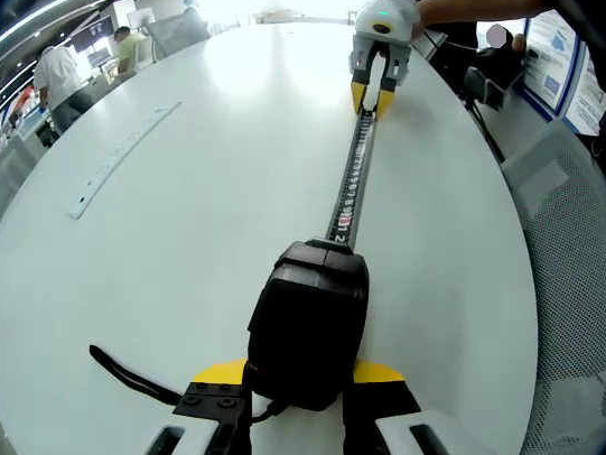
Prompt: Report the point-to-point distance between point <173, 135> and point <129, 247>. I need it in millimetres. Digits only.
Response: 212

Prompt: Report the point-to-point distance between point <415, 172> and point <308, 99>. I need it in millimetres. Digits only.
Response: 217

Prompt: Report the point-to-point distance between point <375, 211> and point <262, 216>. I need it in millimetres. Digits only.
Response: 104

Prompt: In this picture, how far from the camera is point <375, 211>? I need it in millimetres. Digits only.
Response: 211

Prompt: Which has the lower depth value, point <384, 442> or point <173, 135>?
Response: point <384, 442>

Prompt: Along the viewing direction, how far away is point <308, 99>? I need it in millimetres. Digits only.
Response: 349

Prompt: How far away does point <262, 216> sit from the point where this was shot? I need it in millimetres. Digits only.
Response: 215

